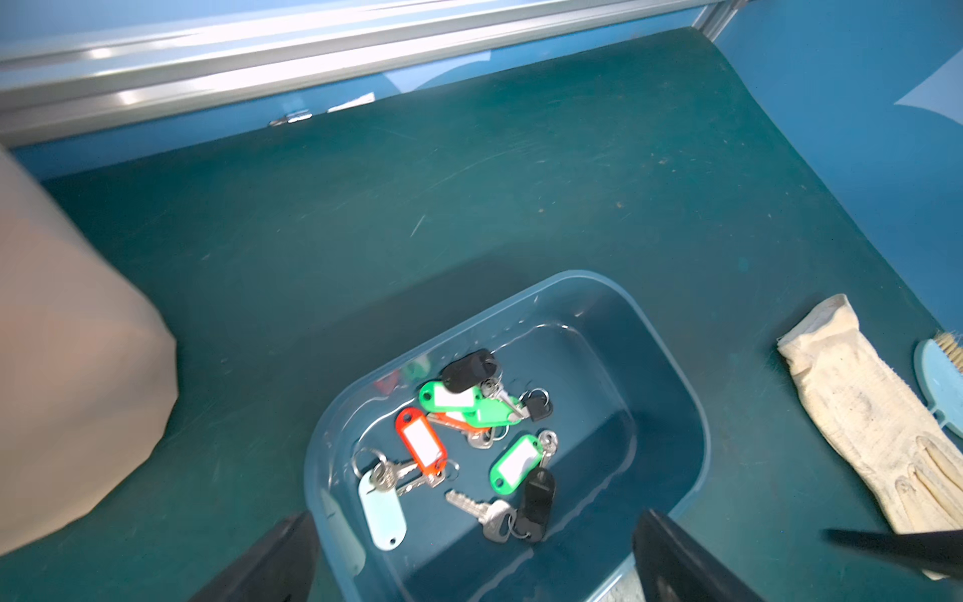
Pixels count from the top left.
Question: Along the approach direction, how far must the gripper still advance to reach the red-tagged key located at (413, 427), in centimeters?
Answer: 11.9 cm

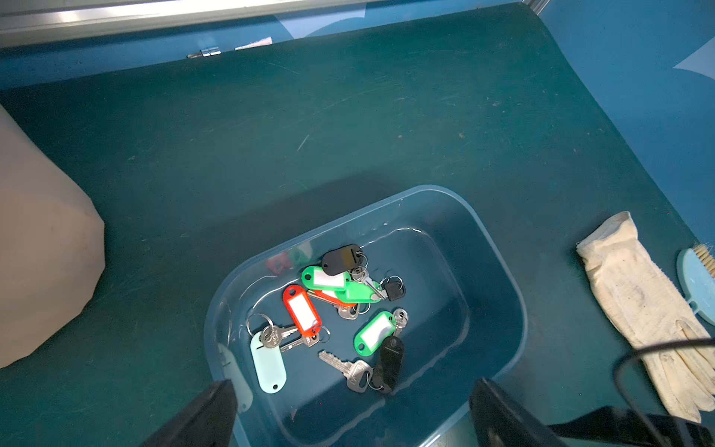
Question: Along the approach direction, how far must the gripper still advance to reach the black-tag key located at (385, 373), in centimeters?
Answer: 8.7 cm

